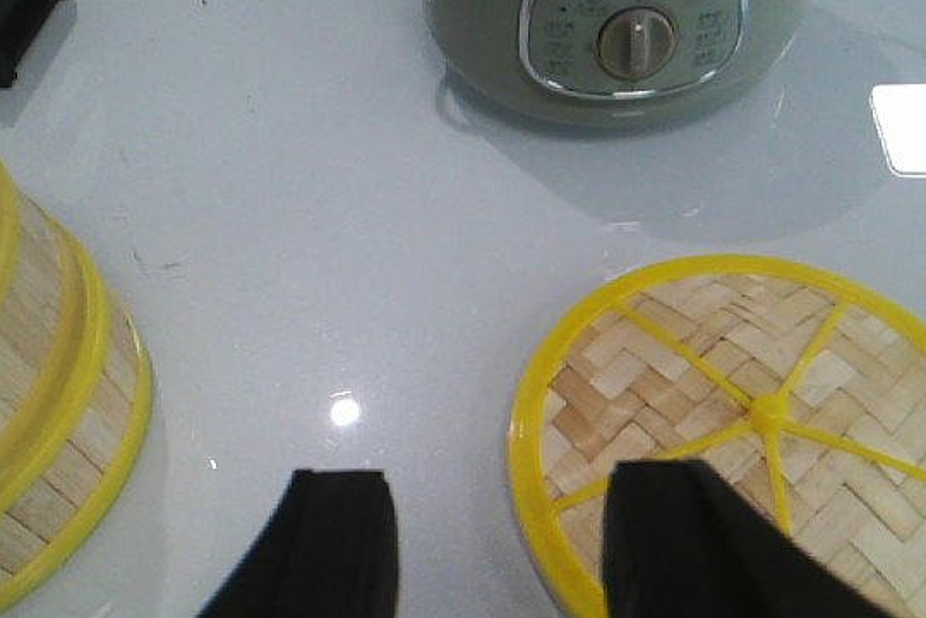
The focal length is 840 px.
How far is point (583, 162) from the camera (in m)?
0.521
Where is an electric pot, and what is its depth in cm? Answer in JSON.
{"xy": [592, 16], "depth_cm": 44.2}
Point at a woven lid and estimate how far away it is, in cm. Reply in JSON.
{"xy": [763, 368], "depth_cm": 38.3}
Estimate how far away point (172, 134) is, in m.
0.559
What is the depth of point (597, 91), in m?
0.475
